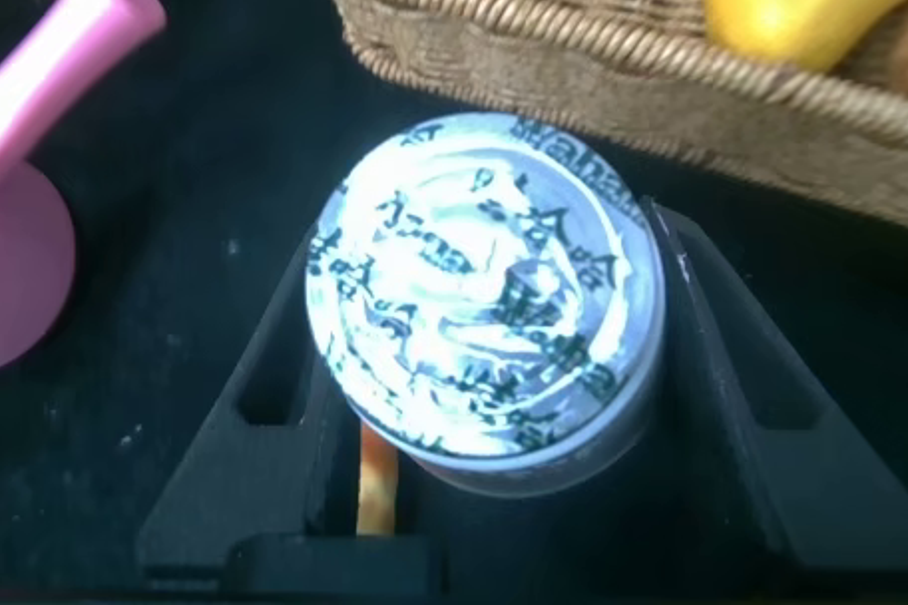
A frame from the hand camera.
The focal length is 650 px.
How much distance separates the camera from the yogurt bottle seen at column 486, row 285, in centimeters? Depth: 8.3 centimeters.
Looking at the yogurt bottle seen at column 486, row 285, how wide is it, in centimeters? Around 4.7 centimeters, I'd say.
